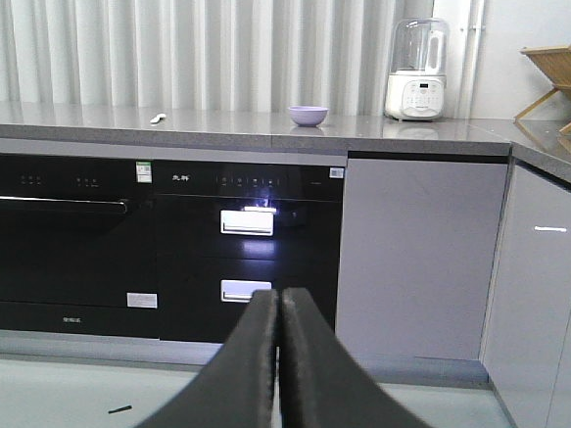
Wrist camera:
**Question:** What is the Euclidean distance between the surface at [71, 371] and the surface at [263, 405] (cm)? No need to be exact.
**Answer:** approximately 185 cm

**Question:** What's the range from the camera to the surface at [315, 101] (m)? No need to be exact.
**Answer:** approximately 2.02 m

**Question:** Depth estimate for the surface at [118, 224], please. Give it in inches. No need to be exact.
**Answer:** approximately 61 in

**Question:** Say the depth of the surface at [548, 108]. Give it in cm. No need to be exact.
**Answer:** approximately 193 cm

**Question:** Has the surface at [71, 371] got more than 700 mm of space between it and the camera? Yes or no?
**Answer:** yes

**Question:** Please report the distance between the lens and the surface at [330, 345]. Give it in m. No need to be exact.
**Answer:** approximately 0.09 m

